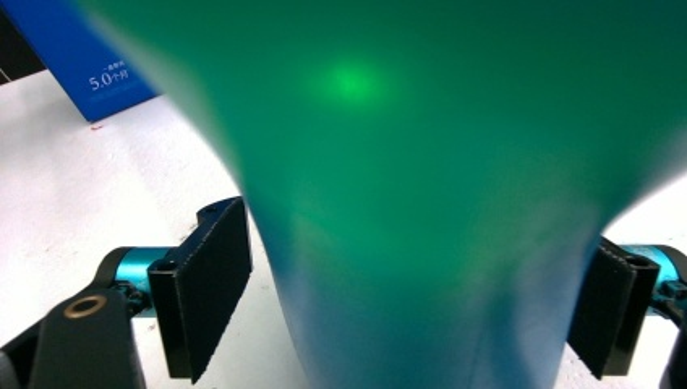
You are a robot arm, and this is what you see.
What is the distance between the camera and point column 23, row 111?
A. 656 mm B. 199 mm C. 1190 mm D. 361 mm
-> D
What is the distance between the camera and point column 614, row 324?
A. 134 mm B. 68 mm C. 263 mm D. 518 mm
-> B
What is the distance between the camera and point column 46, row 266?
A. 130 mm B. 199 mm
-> B
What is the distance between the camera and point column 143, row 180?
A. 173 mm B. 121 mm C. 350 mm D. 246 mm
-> D
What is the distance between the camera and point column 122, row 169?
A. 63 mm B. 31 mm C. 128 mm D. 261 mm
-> D
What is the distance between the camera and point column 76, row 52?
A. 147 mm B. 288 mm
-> B
